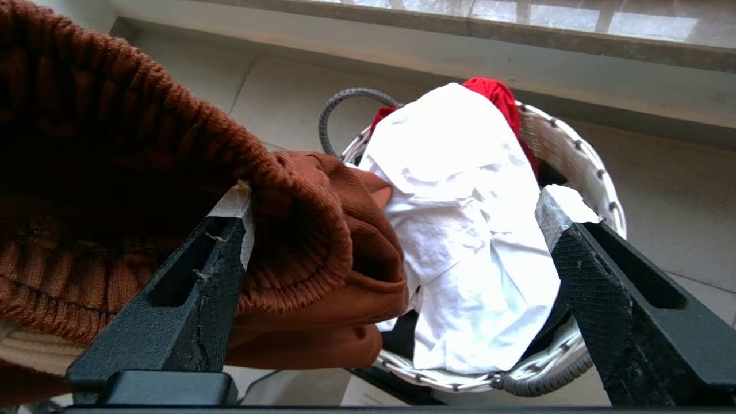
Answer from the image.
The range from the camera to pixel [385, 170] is 44 cm.
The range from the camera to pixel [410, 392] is 51 cm.
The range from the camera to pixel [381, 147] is 45 cm.
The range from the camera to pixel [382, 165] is 45 cm.
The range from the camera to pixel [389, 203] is 43 cm.
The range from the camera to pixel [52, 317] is 11 cm.
